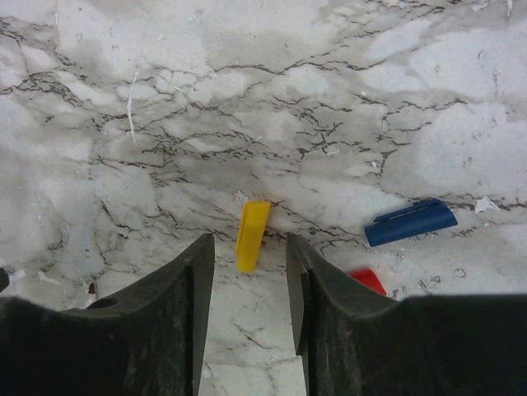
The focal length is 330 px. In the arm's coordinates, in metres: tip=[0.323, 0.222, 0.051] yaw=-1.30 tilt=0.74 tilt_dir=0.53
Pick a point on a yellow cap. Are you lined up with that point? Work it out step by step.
Yellow cap: at (255, 214)
Where the gripper would land if it went straight down: (263, 224)
Offset right in the image ≈ -0.004 m
Offset up in the image ≈ 0.006 m
Image right, in the arm's axes = (cos(yaw), sin(yaw)) = (cos(-1.30), sin(-1.30)) = (0.267, -0.964)
Image up, in the arm's axes = (-sin(yaw), cos(yaw)) = (0.964, 0.267)
Move = offset right · image right + offset up · image up = -0.004 · (0.267, -0.964) + 0.006 · (0.964, 0.267) = (0.005, 0.005) m
Target = tip + move = (0.323, 0.222) + (0.005, 0.005) = (0.328, 0.227) m
Length of the move = √(0.005² + 0.005²) = 0.007 m
Lined up (within 0.02 m)? 0.007 < 0.02, so yes
